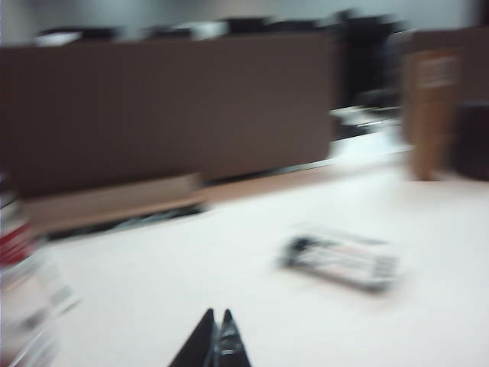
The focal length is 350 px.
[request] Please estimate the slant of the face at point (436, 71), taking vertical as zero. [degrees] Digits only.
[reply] 2
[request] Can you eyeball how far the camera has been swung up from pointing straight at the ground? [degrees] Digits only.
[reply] 68
